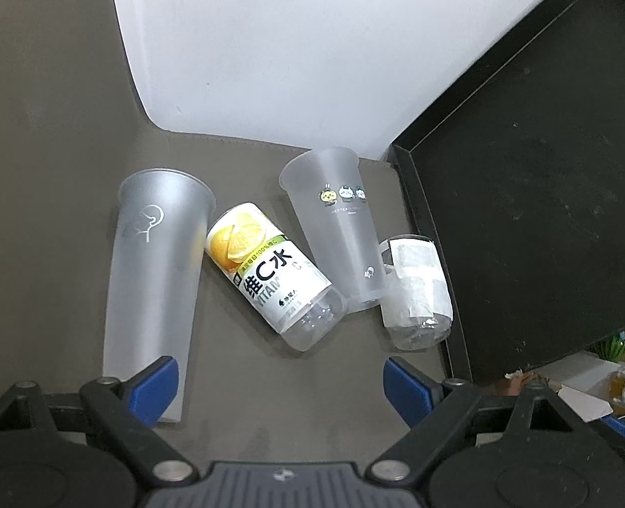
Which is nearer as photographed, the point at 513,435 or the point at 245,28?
the point at 513,435

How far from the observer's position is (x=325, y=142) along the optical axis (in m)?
0.515

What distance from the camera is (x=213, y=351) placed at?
0.298 metres

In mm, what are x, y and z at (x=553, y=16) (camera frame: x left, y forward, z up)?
(-311, 325, 302)

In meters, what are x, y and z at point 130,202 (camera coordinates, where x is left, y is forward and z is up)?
(0.144, 0.271, 0.043)

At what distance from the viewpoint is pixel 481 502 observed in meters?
0.047

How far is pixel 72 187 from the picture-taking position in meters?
0.232

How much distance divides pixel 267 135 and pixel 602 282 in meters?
0.439

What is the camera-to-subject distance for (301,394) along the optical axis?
30.6 centimetres

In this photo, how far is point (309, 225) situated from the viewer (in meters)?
0.360

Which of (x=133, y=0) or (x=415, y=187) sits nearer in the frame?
(x=133, y=0)

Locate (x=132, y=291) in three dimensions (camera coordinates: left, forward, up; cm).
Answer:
(12.8, 24.3, -2.6)

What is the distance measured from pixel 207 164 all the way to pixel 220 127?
92mm

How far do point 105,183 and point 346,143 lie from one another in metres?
0.338

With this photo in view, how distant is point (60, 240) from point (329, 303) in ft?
0.701

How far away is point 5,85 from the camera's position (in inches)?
5.33

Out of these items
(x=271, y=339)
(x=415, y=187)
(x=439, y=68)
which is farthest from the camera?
(x=415, y=187)

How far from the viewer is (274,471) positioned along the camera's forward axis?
5.9 centimetres

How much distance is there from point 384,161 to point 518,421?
517mm

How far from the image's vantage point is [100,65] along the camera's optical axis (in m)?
0.258

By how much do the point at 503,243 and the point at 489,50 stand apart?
0.247 m

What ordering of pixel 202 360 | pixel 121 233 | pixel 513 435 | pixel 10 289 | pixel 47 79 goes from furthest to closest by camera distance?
pixel 202 360
pixel 121 233
pixel 47 79
pixel 10 289
pixel 513 435

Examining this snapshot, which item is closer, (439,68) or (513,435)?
(513,435)
